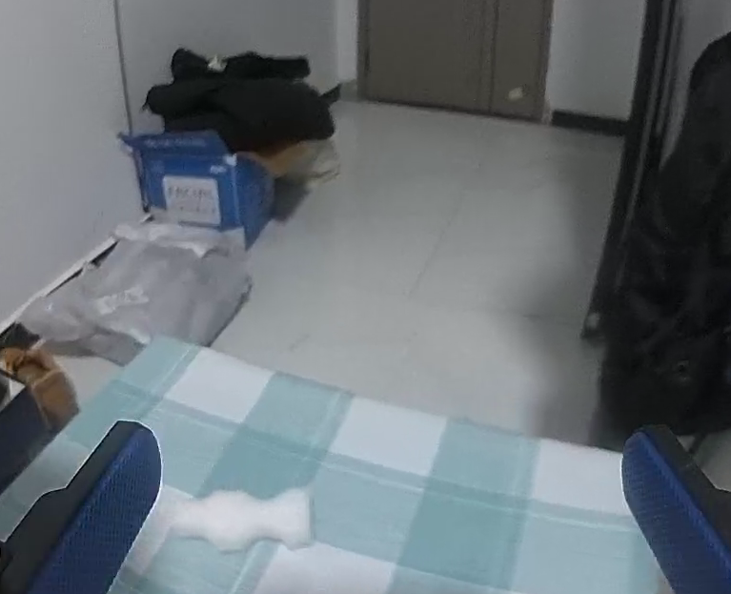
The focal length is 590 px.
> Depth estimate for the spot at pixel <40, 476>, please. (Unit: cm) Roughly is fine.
That's 38 centimeters.
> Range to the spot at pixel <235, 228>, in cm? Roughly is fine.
I'd say 146 centimeters.
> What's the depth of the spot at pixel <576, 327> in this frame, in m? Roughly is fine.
That's 1.22 meters.
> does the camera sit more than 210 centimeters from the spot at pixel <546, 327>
nope
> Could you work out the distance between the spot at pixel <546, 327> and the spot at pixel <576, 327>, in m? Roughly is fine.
0.07 meters or so.
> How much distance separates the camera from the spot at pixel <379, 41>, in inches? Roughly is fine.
Close to 97 inches.
